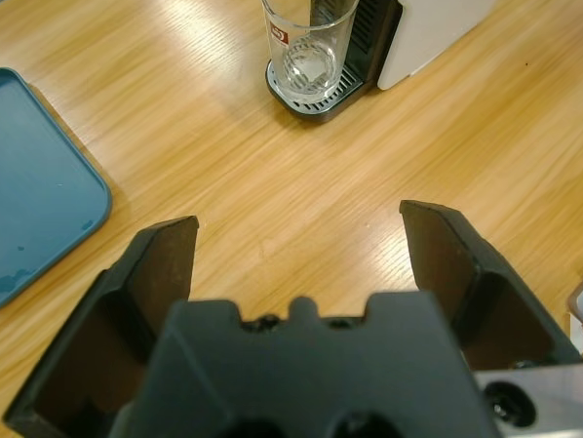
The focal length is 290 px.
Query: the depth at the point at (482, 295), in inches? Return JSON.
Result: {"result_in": 2.9}
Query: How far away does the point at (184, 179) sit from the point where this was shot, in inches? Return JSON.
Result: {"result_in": 11.7}
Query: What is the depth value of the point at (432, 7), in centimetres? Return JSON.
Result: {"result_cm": 24.3}
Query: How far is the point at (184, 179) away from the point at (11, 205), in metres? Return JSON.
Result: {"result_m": 0.174}
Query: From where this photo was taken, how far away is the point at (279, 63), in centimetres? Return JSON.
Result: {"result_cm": 25.9}
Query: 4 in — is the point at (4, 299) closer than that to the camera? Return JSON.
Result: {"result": false}
